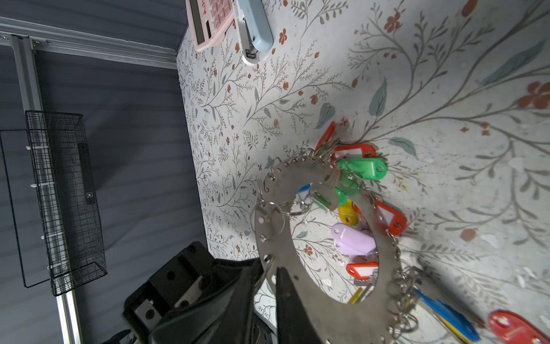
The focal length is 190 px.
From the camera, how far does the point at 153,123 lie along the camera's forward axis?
68.0 centimetres

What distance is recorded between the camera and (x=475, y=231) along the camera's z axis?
14.3 cm

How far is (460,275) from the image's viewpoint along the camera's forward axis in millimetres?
153

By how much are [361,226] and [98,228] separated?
1.901 ft

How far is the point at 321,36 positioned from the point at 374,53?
6.9 centimetres

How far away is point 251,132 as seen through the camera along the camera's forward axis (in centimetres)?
36.3

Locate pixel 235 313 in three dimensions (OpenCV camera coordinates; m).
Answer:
(-0.010, 0.046, 0.066)

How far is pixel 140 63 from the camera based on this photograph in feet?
2.200

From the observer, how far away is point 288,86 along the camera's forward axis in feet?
0.893

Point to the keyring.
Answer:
(297, 172)

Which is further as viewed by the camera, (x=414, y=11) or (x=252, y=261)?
(x=414, y=11)

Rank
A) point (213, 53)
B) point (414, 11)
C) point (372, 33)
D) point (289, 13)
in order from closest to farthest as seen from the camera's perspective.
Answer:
point (414, 11) → point (372, 33) → point (289, 13) → point (213, 53)

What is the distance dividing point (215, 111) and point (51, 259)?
551 millimetres

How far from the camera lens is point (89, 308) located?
542mm

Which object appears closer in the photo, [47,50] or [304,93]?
[304,93]

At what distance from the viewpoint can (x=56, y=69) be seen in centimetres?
54.8

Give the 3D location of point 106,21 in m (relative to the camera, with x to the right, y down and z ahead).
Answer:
(-0.439, -0.382, 0.535)

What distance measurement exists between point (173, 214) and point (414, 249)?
69.6 cm
